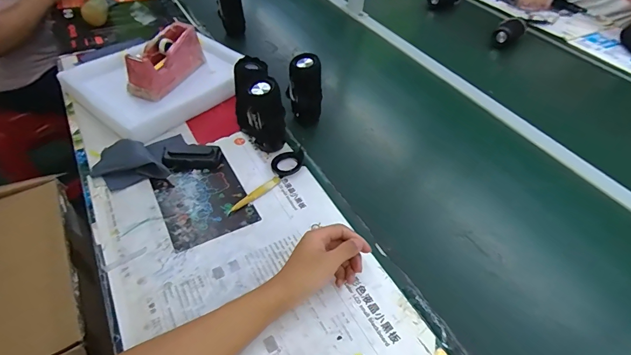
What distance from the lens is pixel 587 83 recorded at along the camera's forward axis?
1.182 meters

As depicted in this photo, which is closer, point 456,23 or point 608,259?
point 608,259

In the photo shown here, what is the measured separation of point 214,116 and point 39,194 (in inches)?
14.74

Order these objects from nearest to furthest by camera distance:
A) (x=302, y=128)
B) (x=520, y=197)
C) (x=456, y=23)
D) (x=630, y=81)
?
(x=302, y=128)
(x=520, y=197)
(x=630, y=81)
(x=456, y=23)

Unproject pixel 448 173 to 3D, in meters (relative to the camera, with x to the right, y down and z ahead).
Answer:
(0.410, -0.011, 1.107)

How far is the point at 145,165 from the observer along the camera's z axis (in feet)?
2.152

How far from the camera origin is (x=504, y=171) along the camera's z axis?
101.7 centimetres

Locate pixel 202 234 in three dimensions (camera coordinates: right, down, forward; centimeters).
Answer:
(-18.8, 9.5, 59.2)

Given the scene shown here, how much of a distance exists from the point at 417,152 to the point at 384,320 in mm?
722

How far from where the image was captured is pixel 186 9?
1232mm

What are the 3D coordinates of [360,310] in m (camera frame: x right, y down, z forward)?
(0.065, 0.192, 0.513)

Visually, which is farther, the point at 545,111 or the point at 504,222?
the point at 545,111

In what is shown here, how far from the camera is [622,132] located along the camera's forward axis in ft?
3.811

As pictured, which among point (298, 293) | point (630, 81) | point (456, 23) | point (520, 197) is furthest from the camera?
point (456, 23)

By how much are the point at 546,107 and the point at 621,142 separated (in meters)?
0.243

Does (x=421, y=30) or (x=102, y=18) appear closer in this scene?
(x=102, y=18)

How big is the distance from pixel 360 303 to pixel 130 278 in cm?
34.2

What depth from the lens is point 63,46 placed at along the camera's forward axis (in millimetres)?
1189

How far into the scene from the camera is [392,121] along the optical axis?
1123 millimetres

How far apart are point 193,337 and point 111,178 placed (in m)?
0.370

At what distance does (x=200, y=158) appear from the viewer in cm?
70.3

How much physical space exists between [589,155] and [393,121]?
0.702 meters

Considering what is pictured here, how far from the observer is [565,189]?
925mm
